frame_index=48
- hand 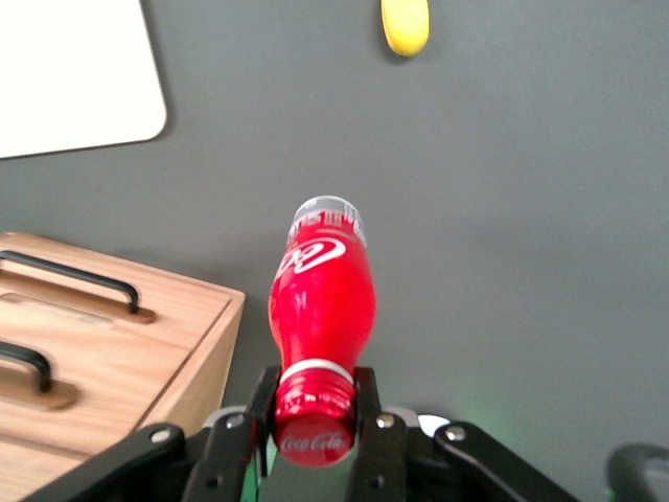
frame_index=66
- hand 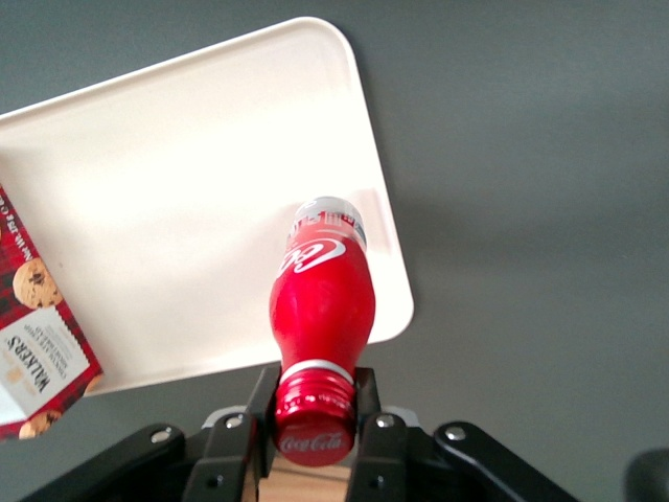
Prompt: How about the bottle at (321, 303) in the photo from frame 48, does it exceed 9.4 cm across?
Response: No.

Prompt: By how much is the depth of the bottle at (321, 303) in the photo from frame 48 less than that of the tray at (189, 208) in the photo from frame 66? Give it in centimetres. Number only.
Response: 18.8

